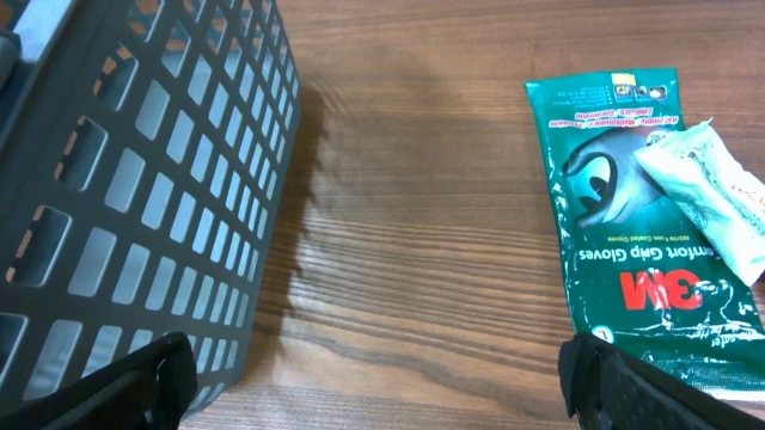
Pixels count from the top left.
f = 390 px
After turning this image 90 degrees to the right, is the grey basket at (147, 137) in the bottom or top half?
top
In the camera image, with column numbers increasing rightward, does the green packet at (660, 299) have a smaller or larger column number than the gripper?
larger
